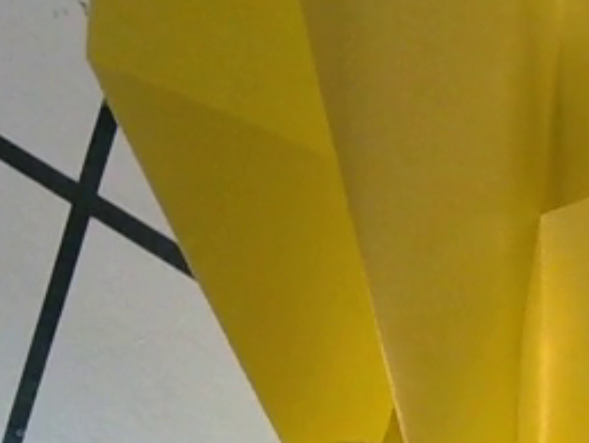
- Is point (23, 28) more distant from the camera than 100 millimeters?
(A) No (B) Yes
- B
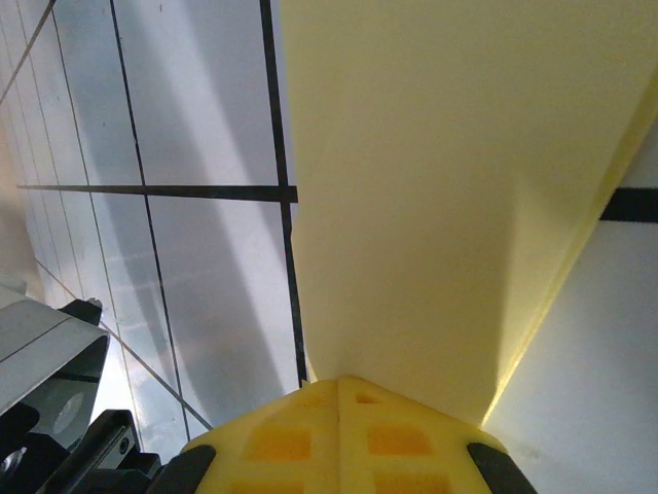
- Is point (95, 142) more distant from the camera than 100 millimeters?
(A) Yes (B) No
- A
